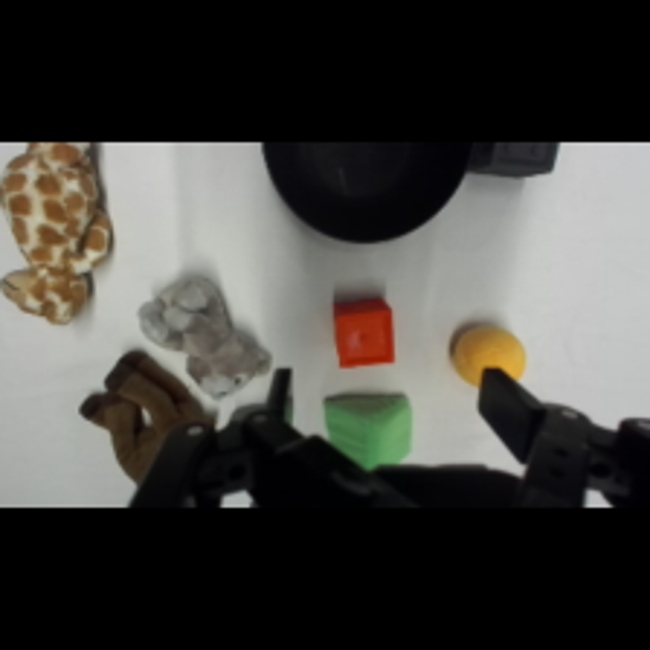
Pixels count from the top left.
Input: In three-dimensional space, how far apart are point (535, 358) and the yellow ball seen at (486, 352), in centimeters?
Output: 10.2 cm
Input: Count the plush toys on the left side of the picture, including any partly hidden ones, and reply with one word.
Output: Three
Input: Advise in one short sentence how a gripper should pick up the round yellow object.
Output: Centre the jaws around its widest part and close them gently so it doesn't roll away.
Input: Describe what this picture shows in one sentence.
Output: A black robot gripper is seen over a white surface holding a black pan-like container, a red cube, a green block, a rounded yellow object and some spotted, grey and brown plush toys.
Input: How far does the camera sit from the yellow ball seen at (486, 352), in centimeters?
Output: 36.2 cm
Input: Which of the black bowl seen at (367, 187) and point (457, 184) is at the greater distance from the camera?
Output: the black bowl seen at (367, 187)
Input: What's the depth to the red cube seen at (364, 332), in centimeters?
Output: 35.5 cm
